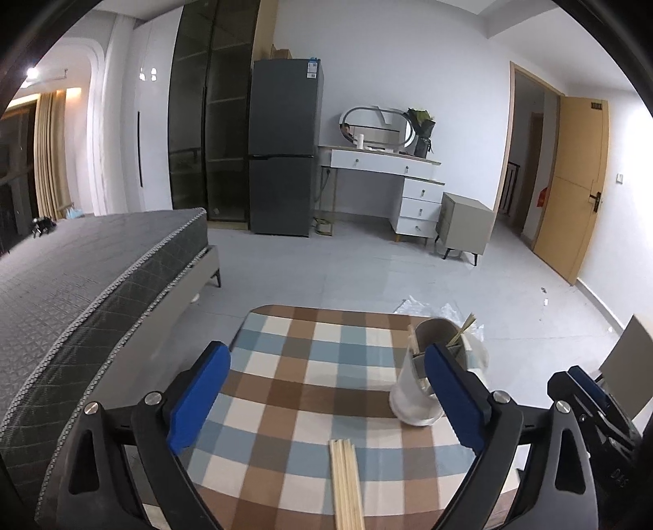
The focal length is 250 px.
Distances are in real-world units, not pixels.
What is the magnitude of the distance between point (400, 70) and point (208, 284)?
2.291m

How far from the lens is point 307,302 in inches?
50.14

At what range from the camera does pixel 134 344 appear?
2.033ft

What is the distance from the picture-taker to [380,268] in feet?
5.394

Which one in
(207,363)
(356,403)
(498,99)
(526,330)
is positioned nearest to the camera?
(207,363)

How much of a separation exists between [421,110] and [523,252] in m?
1.957

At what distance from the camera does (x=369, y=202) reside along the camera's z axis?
2.318 meters

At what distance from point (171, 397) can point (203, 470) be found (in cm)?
36.9

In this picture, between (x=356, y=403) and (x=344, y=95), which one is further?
(x=344, y=95)

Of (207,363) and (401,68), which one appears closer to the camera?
(207,363)

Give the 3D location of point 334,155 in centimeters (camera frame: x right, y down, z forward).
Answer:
(5.9, -88.0, 165.7)

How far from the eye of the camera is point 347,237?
6.709ft

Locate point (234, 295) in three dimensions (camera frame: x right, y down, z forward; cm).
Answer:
(-48.1, 9.0, 126.7)

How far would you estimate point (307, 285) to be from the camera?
1.409 m

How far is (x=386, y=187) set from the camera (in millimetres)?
2224

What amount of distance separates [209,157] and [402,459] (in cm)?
218.1

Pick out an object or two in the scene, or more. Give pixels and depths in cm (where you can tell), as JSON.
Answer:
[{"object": "checked table", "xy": [310, 367], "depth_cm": 50.3}, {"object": "grey bed", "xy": [94, 277]}, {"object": "fridge", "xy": [284, 147], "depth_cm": 158.6}]

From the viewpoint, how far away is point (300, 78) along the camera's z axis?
51.98 inches
